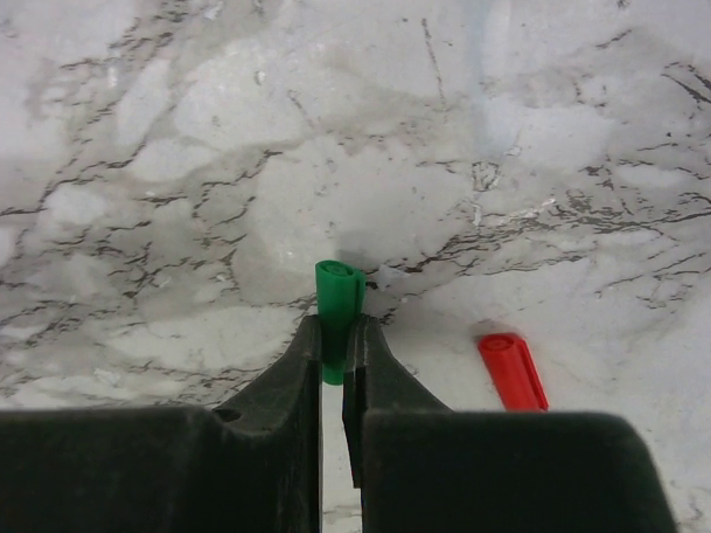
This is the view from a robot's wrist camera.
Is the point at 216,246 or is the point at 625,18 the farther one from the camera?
The point at 216,246.
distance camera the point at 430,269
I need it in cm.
14 cm.
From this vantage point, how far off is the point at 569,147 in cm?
12 cm.
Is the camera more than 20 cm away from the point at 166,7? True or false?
False.
